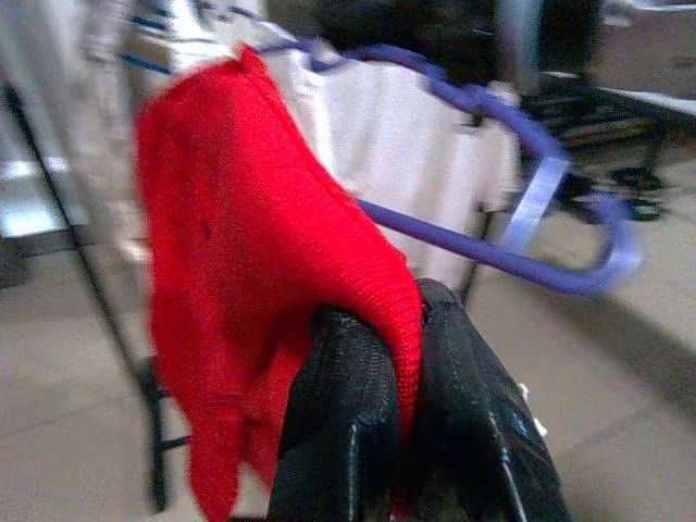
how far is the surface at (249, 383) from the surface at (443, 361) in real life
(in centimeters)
Somewhere around 7.6 cm.
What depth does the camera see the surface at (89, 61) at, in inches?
Its depth is about 22.5 in.
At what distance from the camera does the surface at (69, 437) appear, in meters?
Roughly 0.868 m from the viewpoint.
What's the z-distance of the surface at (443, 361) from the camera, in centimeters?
Close to 6.3 cm.
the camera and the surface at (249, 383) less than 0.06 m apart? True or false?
false
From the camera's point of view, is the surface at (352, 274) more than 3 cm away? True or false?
true
